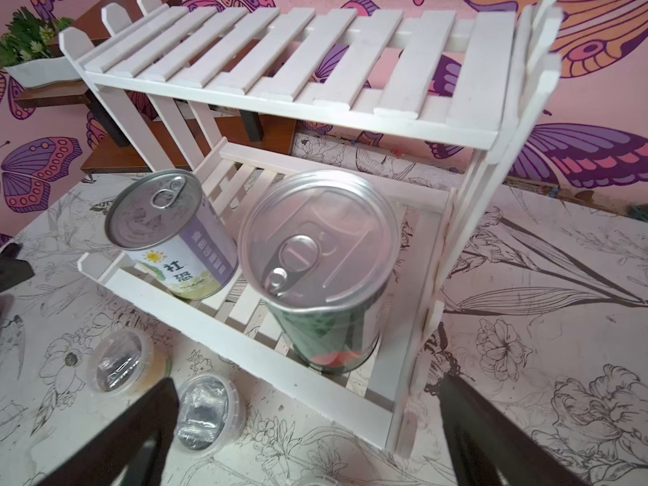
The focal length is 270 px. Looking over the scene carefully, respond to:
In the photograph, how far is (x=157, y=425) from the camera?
83 mm

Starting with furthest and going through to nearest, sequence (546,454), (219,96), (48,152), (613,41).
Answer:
(48,152) → (613,41) → (219,96) → (546,454)

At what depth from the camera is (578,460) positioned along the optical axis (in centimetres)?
27.1

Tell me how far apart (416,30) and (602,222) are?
0.416 meters

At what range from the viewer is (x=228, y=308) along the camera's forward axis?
0.242 meters

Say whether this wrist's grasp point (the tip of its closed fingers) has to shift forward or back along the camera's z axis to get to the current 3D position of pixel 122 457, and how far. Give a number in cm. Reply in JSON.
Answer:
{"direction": "back", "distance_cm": 2.8}

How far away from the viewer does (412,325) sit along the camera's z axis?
0.215m

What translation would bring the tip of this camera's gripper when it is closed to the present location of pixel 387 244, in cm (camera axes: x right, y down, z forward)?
(3.2, -4.9, 2.6)

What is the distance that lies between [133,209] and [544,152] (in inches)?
21.17

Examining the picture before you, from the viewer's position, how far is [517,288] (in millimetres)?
361

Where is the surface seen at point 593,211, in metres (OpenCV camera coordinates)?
(0.381, -0.042, 0.409)

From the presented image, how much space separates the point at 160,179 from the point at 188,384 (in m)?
0.195

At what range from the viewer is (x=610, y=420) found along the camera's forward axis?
28.5 centimetres

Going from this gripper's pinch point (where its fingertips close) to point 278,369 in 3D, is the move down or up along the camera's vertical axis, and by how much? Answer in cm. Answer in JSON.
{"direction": "down", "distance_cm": 3.8}

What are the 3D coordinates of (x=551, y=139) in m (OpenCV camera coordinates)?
(0.327, -0.139, 0.411)

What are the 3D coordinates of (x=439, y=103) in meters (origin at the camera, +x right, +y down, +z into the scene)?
(0.052, -0.060, 0.127)

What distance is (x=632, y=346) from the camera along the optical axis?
1.038 feet

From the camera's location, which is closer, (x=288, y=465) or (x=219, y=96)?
(x=219, y=96)

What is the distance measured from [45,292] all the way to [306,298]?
0.556 m

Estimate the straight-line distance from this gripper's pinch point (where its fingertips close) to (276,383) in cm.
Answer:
11.5

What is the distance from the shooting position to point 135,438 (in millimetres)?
73

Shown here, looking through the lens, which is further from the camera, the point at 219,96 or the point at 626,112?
the point at 626,112

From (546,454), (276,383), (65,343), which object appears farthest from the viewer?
(65,343)

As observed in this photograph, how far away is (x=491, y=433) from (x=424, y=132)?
0.105 m

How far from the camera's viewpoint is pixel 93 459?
61 millimetres

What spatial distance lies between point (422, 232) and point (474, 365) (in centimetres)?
16.9

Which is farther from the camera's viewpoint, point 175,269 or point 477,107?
point 175,269
